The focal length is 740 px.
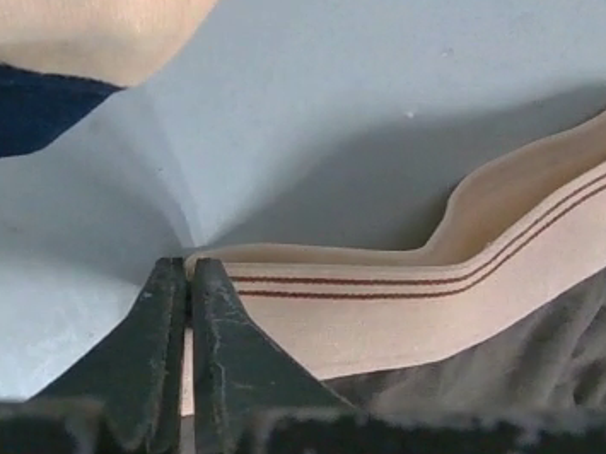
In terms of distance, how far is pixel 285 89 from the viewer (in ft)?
0.475

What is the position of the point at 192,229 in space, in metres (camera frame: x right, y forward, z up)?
(-0.023, 0.149, 0.000)

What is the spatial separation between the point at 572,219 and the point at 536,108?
0.029 meters

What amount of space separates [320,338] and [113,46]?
0.360 feet

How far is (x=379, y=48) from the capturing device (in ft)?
0.498

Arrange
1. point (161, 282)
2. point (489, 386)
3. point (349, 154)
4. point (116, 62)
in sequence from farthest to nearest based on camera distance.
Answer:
1. point (489, 386)
2. point (349, 154)
3. point (161, 282)
4. point (116, 62)

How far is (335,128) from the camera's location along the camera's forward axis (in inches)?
6.13

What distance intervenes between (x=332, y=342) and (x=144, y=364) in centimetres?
8.4

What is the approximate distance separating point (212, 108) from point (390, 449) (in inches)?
4.36

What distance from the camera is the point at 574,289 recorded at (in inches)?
8.56

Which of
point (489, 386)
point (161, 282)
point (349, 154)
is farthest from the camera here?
point (489, 386)

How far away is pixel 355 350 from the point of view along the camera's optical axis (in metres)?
0.174

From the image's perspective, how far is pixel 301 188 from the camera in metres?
0.158

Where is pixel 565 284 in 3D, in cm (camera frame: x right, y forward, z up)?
(6.7, 20.3, -1.4)

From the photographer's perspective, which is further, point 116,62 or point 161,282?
point 161,282

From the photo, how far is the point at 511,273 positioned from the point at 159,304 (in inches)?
3.99

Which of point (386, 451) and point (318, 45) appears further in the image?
point (318, 45)

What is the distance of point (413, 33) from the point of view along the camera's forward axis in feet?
0.506

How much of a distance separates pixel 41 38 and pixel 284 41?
78 millimetres

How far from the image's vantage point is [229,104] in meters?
0.140

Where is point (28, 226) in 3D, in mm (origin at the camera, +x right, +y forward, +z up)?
(-51, 130, 0)

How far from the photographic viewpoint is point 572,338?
0.227 metres

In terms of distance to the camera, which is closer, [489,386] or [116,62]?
[116,62]
